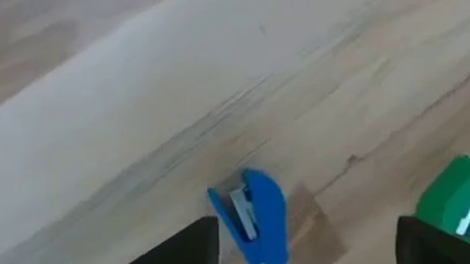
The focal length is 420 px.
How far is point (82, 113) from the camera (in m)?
0.151
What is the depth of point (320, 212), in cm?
18.3
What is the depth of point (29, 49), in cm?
14.3
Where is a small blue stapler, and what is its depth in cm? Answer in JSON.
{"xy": [253, 210], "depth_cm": 15.9}
